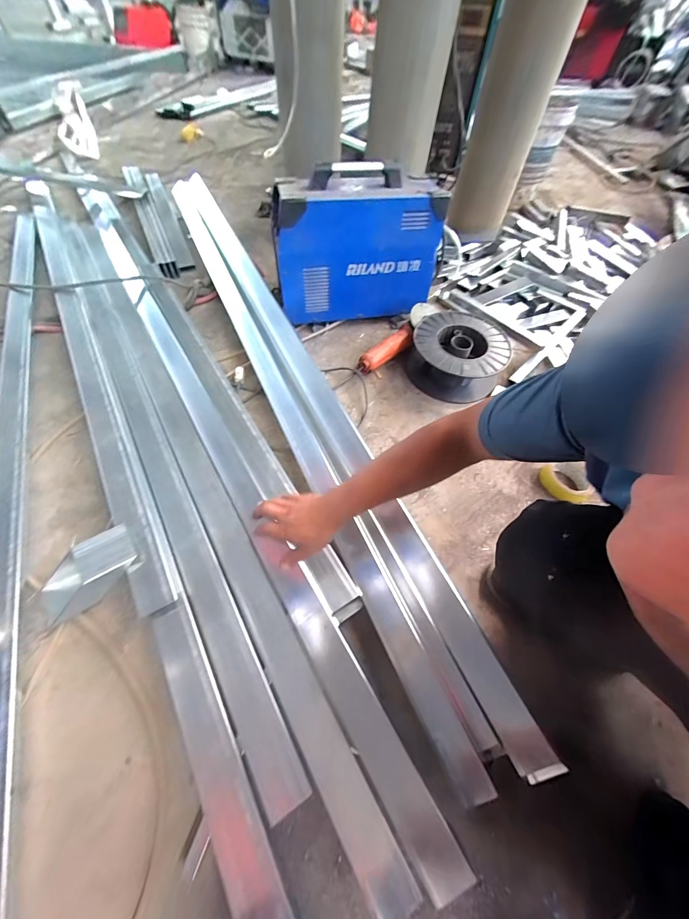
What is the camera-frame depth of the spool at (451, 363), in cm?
92.7
